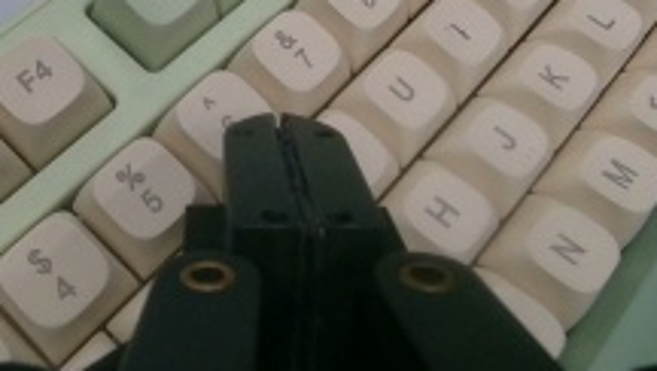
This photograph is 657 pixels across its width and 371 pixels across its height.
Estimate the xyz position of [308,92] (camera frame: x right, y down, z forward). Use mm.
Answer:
(-4, -17, 119)

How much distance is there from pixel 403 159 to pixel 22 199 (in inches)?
2.63

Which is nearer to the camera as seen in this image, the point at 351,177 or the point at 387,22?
the point at 351,177

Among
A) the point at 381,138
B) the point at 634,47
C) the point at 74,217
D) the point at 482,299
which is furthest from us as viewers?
the point at 634,47

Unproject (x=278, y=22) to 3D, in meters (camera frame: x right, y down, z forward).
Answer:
(-0.009, -0.030, 0.121)

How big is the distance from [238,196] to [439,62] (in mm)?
64

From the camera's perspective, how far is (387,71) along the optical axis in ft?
0.412

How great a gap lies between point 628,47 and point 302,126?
7.6 cm

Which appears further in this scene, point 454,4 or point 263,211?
point 454,4

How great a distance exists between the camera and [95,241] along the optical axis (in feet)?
0.325

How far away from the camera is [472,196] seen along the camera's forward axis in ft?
0.393

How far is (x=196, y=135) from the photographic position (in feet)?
0.357

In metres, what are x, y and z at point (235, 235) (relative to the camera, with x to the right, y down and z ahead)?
(-0.011, 0.006, 0.076)

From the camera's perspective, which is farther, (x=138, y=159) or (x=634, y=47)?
(x=634, y=47)

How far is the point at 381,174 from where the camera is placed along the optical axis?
11.9 centimetres

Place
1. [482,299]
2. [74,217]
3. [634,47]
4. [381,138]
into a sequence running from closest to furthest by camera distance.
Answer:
[482,299] < [74,217] < [381,138] < [634,47]

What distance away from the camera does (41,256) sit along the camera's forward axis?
0.313 ft

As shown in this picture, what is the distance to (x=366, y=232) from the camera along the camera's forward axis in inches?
3.07

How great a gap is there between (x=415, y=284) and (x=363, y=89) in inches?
2.22

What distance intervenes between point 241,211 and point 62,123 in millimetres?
46

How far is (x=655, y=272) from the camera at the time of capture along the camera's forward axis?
0.403ft

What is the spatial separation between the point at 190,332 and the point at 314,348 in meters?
0.020

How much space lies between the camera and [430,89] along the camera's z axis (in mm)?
126
